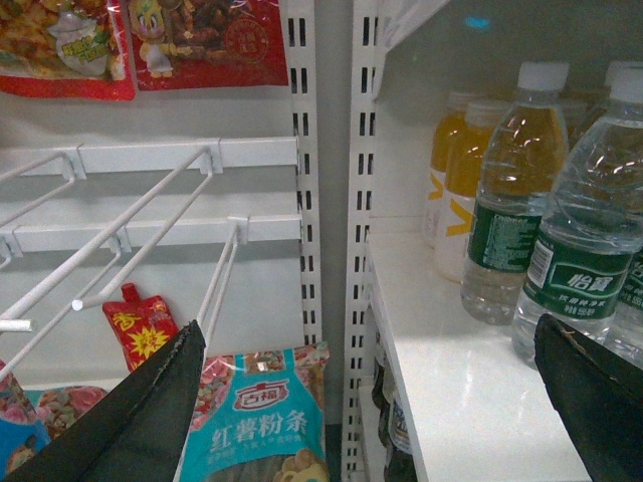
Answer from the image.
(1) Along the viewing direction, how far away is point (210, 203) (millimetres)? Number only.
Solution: 501
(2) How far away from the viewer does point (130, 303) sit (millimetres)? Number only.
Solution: 560
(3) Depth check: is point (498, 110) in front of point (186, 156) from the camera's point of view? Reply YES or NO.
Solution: YES
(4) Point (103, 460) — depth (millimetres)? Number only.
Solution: 63
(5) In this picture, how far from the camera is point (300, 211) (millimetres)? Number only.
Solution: 530
